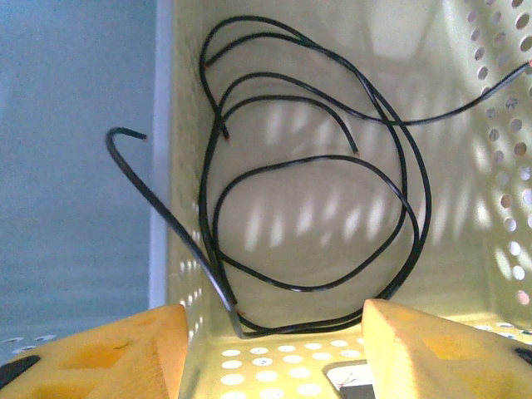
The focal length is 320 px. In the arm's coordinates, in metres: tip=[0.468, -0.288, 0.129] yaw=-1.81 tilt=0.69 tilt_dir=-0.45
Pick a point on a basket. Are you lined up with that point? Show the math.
Basket: at (302, 224)
Spot straight below the gripper: (246, 295)
Gap right in the picture ~ 0.036 m
Gap up in the picture ~ 0.043 m
Picture right, in the arm's axes = (cos(yaw), sin(yaw)) = (cos(-1.81), sin(-1.81)) = (-0.237, -0.972)
Picture up, in the arm's axes = (-sin(yaw), cos(yaw)) = (0.972, -0.237)
Move = gap right * picture right + gap up * picture up = 0.036 * (-0.237, -0.972) + 0.043 * (0.972, -0.237) = (0.033, -0.045) m
Target = tip + move = (0.468, -0.288) + (0.033, -0.045) = (0.501, -0.333) m
Length of the move = sqrt(0.033**2 + (-0.045)**2) = 0.056 m
Lined up (within 0.02 m)? 0.056 >= 0.02, so no
